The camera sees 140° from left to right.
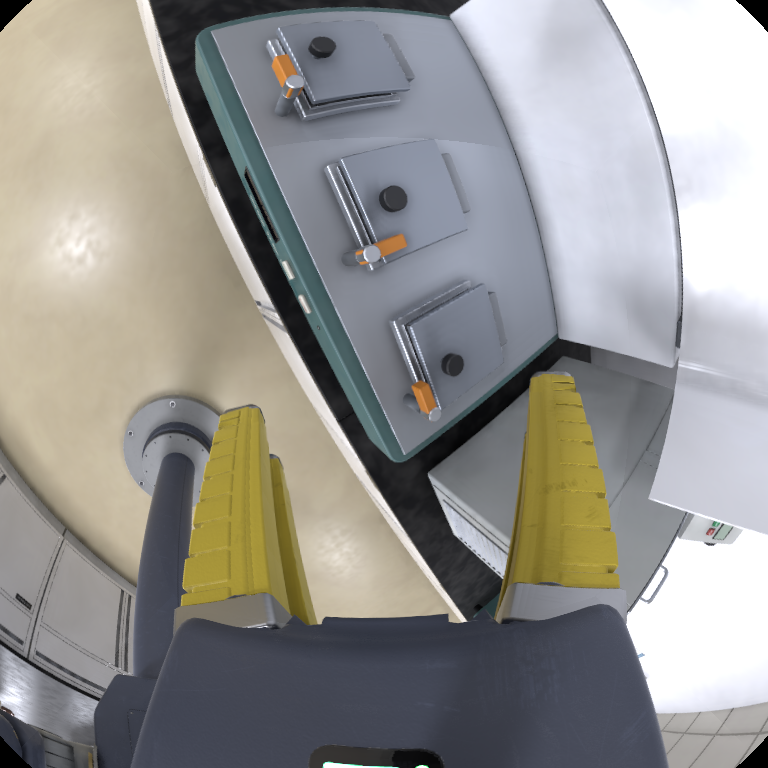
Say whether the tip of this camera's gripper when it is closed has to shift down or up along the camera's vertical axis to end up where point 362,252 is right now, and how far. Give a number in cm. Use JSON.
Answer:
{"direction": "up", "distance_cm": 13.9}

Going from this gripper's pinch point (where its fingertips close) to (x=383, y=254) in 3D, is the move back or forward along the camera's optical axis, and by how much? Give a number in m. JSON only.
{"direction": "forward", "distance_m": 0.129}

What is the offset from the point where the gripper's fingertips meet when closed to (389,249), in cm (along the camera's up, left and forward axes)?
(14.7, 0.1, 13.0)

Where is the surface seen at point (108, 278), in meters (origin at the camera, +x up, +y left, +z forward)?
(0.410, 1.071, 0.839)

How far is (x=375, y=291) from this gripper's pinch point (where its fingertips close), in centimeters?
23.6

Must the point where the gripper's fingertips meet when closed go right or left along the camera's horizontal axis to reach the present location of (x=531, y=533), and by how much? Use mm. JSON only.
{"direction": "right", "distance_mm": 27}

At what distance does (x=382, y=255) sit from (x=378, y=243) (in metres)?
0.012

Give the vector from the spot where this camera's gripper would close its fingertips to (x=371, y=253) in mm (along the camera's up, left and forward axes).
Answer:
(138, 17, 121)

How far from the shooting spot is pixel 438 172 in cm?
29.3

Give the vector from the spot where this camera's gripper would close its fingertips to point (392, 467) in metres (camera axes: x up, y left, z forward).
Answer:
(-0.135, -0.010, 0.427)

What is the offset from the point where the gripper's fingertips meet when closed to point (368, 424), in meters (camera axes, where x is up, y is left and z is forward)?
(-0.034, 0.027, 0.276)

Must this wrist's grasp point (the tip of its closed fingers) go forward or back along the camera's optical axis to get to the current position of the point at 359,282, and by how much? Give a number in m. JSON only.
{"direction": "forward", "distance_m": 0.188}

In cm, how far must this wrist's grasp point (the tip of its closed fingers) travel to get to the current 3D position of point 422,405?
21.2

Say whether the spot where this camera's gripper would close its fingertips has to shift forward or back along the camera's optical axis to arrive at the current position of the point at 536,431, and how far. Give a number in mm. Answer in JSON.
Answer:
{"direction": "back", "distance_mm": 52}

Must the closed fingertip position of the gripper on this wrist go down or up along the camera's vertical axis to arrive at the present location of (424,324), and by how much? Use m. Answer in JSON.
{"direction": "up", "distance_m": 0.086}

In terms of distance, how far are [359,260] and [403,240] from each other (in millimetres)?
47

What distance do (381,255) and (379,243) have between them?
0.038 ft

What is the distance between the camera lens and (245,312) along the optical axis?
3.812 feet

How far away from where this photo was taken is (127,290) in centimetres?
89.5

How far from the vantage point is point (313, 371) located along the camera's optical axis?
1.478 feet
